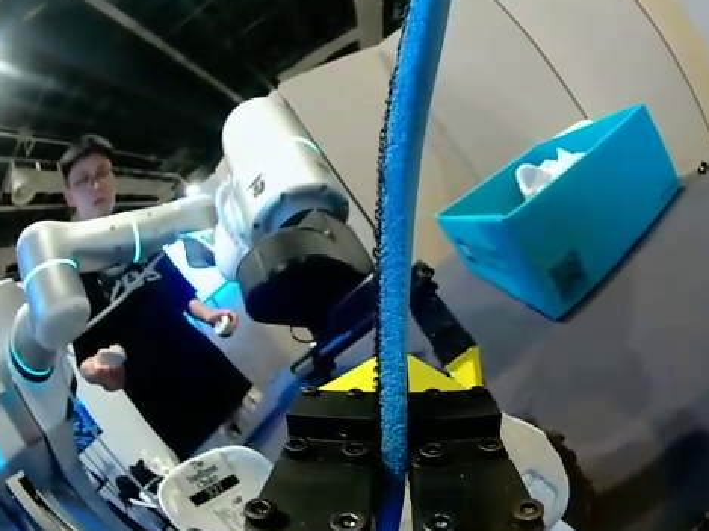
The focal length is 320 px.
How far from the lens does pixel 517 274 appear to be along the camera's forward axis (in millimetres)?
352

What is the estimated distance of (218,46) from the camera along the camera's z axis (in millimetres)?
3700

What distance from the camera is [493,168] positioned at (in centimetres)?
171.1

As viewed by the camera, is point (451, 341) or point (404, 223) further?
point (451, 341)

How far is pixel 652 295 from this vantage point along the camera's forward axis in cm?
20.9

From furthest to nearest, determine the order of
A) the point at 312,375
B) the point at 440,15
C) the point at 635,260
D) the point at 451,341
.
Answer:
the point at 635,260, the point at 312,375, the point at 451,341, the point at 440,15

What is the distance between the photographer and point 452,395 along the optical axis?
8.4 cm

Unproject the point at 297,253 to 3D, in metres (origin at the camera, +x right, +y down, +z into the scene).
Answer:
(-0.033, -0.007, 0.183)

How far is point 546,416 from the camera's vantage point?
213 millimetres

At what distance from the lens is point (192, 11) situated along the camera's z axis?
284.2cm

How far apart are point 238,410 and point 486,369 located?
0.766m

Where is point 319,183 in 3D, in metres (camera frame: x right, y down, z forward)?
(-0.030, -0.067, 0.256)

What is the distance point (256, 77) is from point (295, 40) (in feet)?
3.179

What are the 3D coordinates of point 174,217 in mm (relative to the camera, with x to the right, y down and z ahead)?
(-415, -100, 640)

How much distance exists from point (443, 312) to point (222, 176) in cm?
212.1

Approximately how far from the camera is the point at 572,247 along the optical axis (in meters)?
0.290

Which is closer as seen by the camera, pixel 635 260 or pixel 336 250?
pixel 336 250

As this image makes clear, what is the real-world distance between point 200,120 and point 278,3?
2.551 meters

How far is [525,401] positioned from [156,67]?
5.302 m

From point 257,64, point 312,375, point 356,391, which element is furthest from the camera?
point 257,64

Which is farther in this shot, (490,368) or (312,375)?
(490,368)

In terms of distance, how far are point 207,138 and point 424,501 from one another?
662.7cm

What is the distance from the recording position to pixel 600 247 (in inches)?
11.33
